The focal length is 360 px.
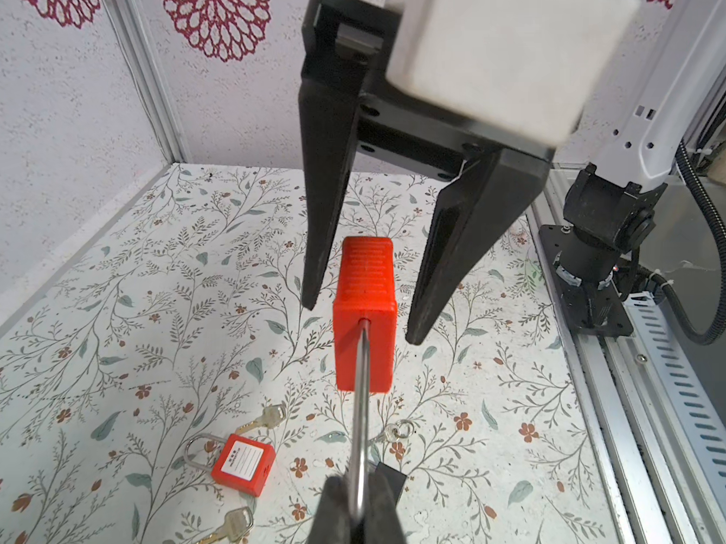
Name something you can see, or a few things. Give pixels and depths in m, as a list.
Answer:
- flat key [268,418]: 0.375 m
- ribbed red plastic padlock [364,302]: 0.118 m
- brass key [229,530]: 0.304 m

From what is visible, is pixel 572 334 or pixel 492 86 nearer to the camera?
pixel 492 86

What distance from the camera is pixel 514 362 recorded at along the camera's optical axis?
0.420 m

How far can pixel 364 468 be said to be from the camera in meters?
0.085

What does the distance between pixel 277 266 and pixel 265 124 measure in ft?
1.216

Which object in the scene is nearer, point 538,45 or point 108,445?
point 538,45

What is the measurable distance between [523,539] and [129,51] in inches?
36.12

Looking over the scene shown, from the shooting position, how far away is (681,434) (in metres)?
0.358

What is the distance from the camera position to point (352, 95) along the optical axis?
123mm

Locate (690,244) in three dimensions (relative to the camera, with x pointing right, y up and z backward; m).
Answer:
(0.489, 0.037, -0.560)

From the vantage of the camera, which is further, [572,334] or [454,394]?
[572,334]

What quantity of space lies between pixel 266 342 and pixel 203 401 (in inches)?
3.68

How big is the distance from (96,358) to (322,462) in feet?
1.012

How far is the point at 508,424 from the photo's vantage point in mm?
368

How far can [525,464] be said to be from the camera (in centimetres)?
34.1

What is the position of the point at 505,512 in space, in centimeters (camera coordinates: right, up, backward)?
(12.3, -19.6, -31.2)

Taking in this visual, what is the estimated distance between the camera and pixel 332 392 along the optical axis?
1.300 ft

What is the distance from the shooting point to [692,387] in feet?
1.291
